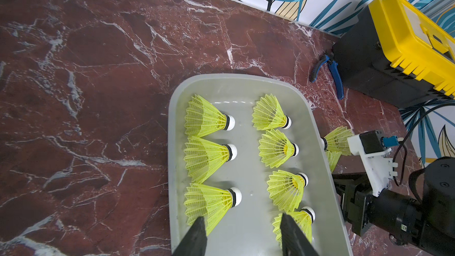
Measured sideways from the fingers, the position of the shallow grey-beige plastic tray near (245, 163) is 4mm right.
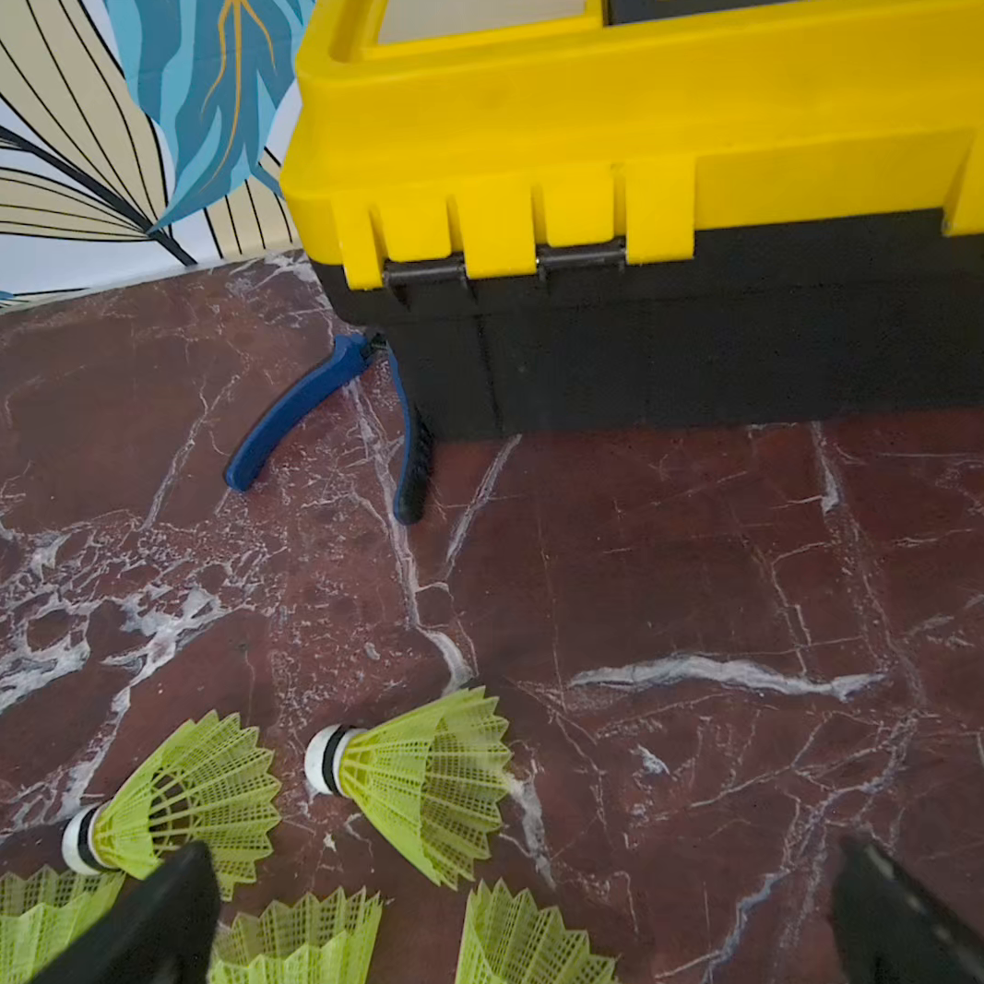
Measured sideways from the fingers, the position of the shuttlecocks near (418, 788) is 36mm left.
